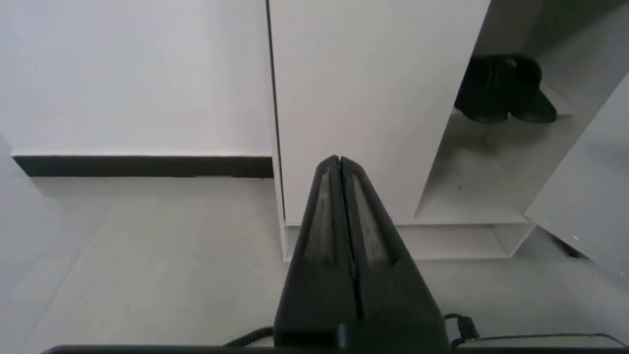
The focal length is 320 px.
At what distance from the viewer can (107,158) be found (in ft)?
2.17

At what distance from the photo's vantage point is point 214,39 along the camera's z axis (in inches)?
20.30

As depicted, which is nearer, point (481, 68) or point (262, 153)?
point (481, 68)

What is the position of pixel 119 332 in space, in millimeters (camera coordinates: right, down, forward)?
(-292, 225, 473)

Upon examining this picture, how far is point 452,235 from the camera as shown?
60.9 centimetres

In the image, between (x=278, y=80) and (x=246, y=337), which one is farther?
(x=246, y=337)

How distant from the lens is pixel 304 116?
1.202ft

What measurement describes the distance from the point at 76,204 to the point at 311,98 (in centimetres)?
56.9

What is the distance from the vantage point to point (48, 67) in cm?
53.1

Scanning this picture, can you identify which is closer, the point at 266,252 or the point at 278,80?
the point at 278,80

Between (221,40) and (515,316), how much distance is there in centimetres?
65.8

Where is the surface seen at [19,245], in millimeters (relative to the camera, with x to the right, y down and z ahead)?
(-529, 113, 566)

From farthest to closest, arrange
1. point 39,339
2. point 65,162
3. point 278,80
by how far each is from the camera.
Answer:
point 65,162, point 39,339, point 278,80

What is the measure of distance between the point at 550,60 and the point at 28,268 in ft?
2.95

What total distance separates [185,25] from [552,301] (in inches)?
29.91

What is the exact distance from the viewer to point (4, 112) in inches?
22.94

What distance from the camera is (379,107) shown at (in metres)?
0.37

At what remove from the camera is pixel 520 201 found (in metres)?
0.53

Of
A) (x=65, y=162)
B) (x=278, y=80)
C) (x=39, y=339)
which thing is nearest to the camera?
(x=278, y=80)

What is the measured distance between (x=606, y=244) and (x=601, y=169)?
0.11 m

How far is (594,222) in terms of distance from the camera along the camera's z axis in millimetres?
443

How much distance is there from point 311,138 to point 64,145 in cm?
56.0

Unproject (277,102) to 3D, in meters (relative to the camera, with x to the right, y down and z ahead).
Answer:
(-0.041, -0.087, 0.352)
